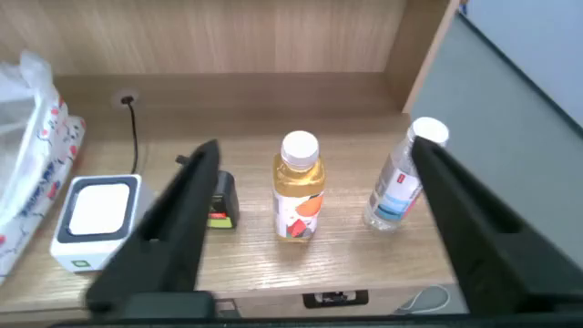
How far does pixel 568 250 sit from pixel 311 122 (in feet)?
4.905

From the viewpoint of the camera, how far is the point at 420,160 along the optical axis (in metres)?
0.123

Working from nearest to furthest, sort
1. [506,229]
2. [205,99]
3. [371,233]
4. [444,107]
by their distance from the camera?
1. [506,229]
2. [371,233]
3. [205,99]
4. [444,107]

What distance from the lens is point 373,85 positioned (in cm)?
68.8

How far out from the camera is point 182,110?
2.034ft

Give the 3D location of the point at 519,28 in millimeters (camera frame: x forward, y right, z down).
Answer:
(1965, 1525, -892)

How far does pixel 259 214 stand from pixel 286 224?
9.1 cm

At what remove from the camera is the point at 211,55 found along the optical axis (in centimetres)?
64.1

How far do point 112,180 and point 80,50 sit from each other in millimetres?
364

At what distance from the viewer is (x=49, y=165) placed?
44.0cm

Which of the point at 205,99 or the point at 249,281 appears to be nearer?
the point at 249,281

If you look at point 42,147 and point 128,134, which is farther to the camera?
point 128,134

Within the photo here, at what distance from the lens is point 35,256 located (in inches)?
16.00

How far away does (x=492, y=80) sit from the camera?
6.654 feet

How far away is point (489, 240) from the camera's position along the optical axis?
7.9cm

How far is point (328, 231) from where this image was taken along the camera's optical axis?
0.476 meters

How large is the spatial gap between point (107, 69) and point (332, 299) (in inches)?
25.87

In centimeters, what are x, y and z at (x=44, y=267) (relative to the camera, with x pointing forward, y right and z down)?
(39.9, -33.3, 14.2)

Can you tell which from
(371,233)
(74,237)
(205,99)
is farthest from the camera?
(205,99)

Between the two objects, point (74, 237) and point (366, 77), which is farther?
point (366, 77)

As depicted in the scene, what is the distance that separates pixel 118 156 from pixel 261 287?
1.144 ft

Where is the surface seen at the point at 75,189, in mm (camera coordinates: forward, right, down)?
(411, -299, 37)

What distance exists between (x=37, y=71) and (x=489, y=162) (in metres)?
1.905
